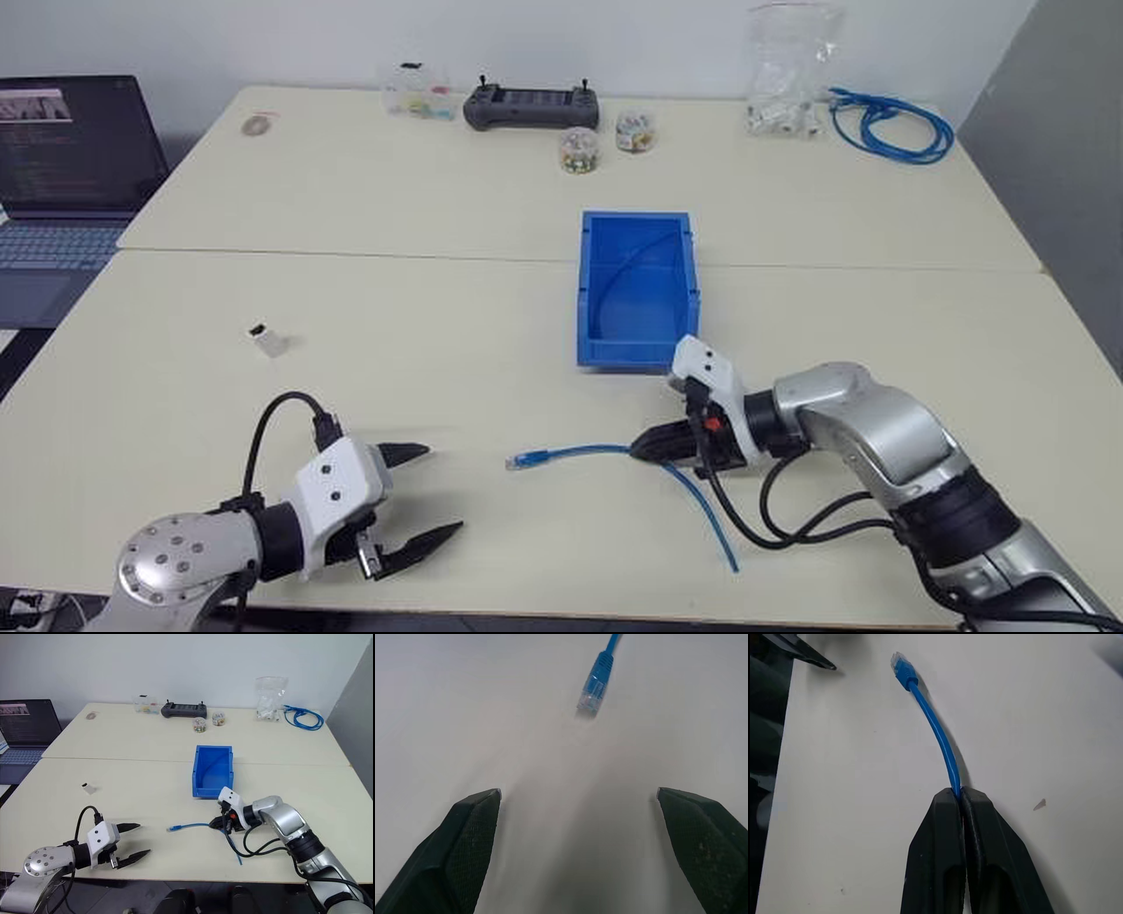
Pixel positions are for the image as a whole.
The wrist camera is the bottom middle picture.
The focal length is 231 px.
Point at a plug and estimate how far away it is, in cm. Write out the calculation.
Position in the image: (595, 686)
Edge pixels: (587, 677), (607, 684)
Apparent size = sqrt((607 - 587)**2 + (684 - 677)**2) = 21 px
Physical size ~ 1.2 cm
Depth = focal length * physical size / apparent size = 231 * 1.2 / 21 = 13.2 cm
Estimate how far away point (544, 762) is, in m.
0.131
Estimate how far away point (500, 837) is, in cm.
11.5
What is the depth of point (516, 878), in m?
0.105
